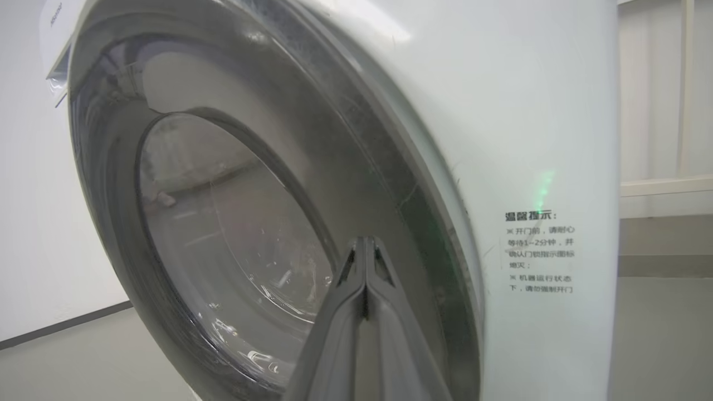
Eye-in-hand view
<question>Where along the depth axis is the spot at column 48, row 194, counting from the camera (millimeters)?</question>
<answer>977 millimeters</answer>
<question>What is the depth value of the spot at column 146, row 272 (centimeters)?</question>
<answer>31 centimeters</answer>
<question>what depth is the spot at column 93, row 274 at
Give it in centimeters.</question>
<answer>111 centimeters</answer>
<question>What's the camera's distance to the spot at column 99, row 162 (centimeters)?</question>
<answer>25 centimeters</answer>
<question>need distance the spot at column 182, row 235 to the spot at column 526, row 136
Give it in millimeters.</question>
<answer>344 millimeters</answer>
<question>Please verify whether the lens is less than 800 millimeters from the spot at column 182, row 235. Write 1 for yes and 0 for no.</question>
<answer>1</answer>
